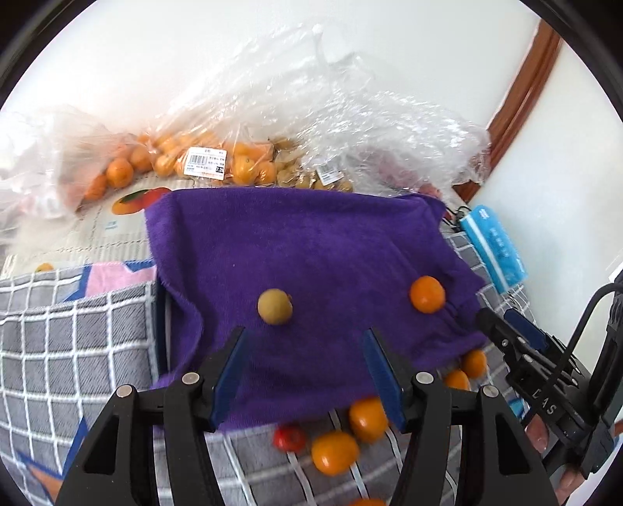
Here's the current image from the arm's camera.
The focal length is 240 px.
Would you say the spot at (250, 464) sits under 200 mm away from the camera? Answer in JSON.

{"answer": true}

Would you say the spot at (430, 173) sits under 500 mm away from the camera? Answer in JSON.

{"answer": true}

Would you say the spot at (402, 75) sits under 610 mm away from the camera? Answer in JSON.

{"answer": true}

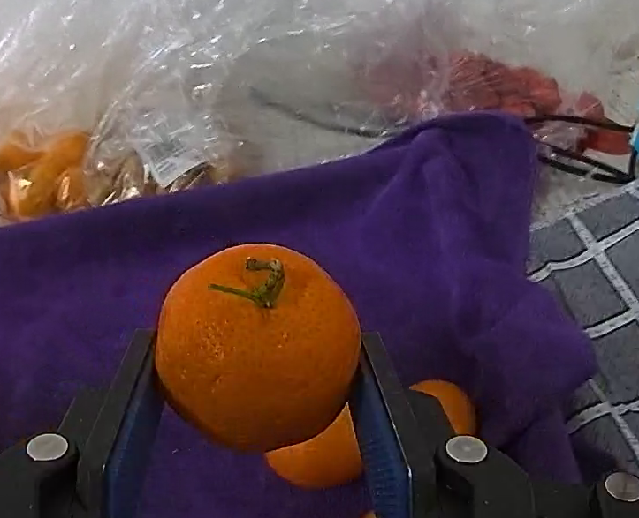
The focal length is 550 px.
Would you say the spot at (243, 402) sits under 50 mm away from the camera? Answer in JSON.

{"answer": false}

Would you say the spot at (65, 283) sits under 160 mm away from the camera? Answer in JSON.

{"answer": false}

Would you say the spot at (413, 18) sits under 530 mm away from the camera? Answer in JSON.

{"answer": true}

